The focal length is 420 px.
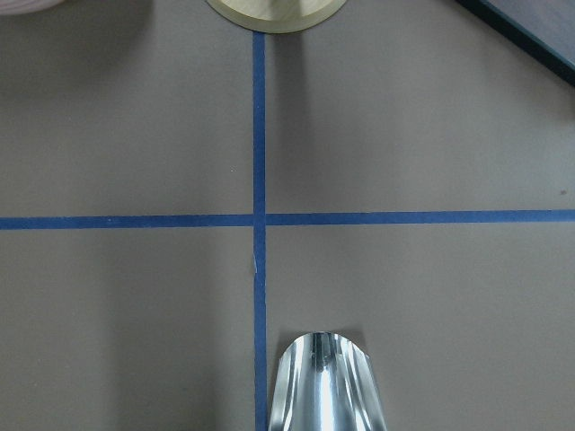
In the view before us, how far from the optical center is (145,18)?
34.8cm

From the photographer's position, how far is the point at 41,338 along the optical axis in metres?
0.340

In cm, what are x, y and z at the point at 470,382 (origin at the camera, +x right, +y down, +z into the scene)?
(15.4, 14.3, 35.1)

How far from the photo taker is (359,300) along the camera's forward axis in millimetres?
349

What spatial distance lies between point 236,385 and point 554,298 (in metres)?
0.281

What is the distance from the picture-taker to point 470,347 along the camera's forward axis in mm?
352

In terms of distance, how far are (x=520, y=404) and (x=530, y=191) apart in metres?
0.182

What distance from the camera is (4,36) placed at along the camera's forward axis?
34.3 cm

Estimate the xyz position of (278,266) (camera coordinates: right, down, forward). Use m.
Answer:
(-0.009, 0.044, 0.348)

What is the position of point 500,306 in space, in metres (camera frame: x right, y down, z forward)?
(0.181, 0.079, 0.354)

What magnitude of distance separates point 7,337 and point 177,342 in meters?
0.138

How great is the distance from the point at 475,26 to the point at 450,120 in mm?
85

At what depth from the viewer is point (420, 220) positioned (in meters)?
0.353

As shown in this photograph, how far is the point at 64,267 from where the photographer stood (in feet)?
1.121

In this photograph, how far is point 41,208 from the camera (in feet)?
1.121

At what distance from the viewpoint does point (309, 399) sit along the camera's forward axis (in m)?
0.332

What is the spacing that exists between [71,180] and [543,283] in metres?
0.407

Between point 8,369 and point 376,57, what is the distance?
0.401m
